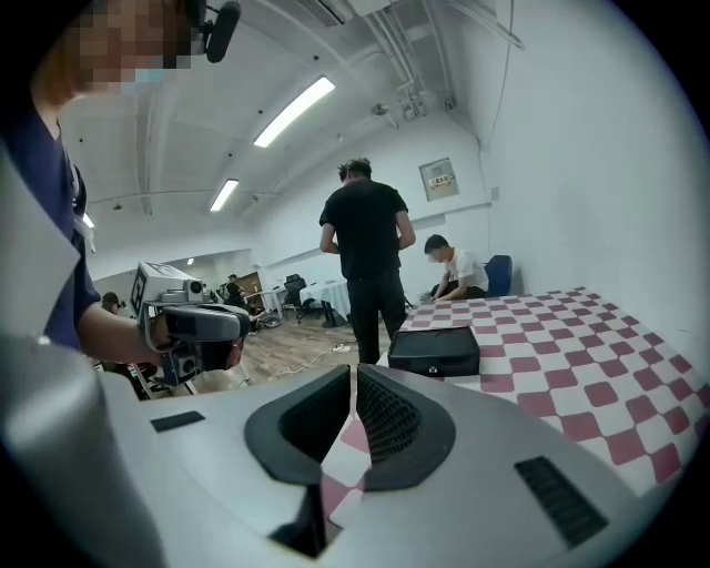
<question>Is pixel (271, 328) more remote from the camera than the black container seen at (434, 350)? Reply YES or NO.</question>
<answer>YES</answer>
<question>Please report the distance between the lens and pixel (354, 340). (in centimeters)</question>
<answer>236.2 centimeters</answer>
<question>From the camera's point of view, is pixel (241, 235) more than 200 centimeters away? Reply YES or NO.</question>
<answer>YES</answer>
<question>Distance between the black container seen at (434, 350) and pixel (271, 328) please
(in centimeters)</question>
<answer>390.4 centimeters</answer>
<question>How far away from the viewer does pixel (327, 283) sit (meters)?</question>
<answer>3.020 meters</answer>
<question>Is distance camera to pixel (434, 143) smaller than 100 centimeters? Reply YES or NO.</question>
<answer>NO</answer>
